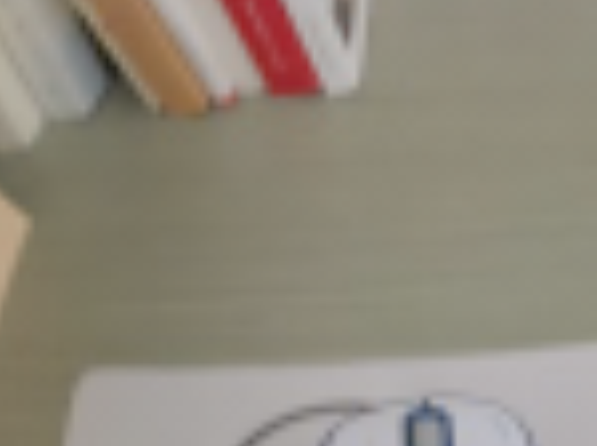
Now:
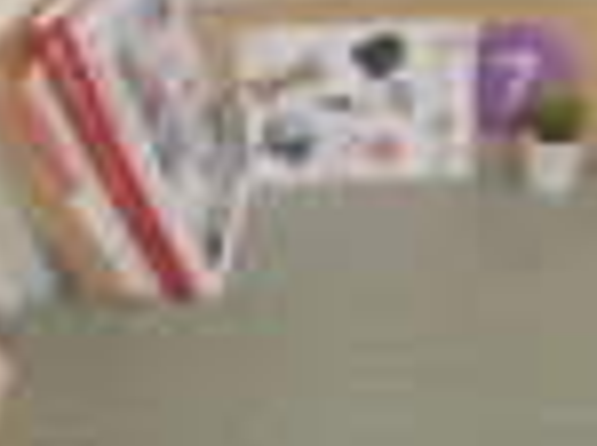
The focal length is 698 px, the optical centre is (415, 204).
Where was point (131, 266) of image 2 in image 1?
[216, 49]
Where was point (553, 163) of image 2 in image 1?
out of view
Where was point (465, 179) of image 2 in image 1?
out of view
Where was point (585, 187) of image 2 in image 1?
out of view
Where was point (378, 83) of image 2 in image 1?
out of view
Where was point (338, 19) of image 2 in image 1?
out of view
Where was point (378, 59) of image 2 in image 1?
out of view
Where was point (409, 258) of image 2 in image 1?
out of view
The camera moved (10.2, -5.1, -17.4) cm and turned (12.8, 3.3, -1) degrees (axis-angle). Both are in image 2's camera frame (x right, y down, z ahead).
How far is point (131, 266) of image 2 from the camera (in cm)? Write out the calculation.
Same point in image 1: (216, 49)
Lens distortion: too large to triangulate
Depth by eye ≈ 51.0 cm
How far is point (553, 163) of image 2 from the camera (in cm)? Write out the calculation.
Same point in image 1: out of view, so can't triangulate
Depth by eye ≈ 61.9 cm
